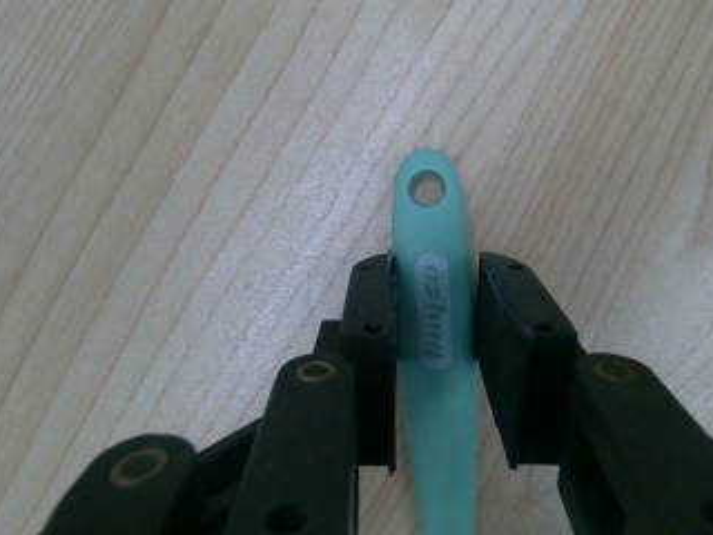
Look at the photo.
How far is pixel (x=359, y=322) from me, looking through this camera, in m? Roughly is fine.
0.08 m
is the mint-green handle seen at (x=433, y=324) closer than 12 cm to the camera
Yes
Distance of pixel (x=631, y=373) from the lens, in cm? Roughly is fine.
7 cm
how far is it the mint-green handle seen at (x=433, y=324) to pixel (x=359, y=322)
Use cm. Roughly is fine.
2 cm
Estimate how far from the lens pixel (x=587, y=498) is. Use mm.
64 mm
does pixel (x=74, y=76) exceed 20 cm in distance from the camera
No
